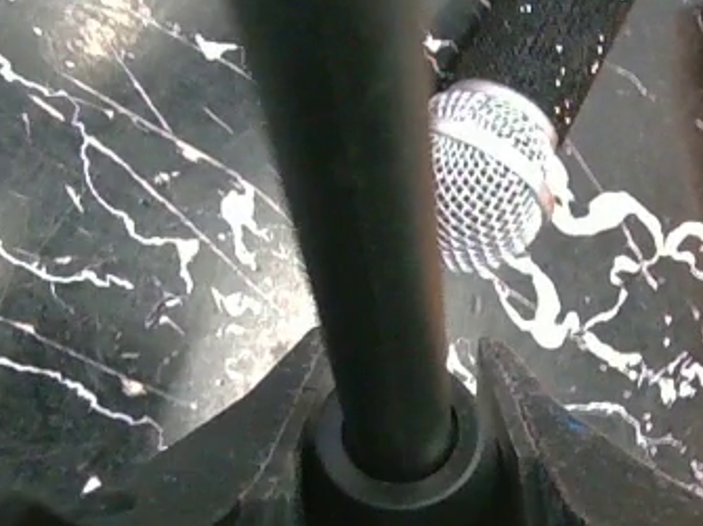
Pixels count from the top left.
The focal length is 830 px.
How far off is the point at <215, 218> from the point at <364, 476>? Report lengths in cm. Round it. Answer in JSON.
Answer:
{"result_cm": 15}
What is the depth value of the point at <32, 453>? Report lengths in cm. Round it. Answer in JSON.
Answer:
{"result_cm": 21}
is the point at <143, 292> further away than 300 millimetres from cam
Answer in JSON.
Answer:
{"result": false}
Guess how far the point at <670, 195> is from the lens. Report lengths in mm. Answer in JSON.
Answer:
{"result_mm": 300}
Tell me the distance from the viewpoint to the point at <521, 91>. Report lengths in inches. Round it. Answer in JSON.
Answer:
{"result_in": 9}
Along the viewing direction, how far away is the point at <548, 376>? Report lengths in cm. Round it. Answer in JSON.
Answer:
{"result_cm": 27}
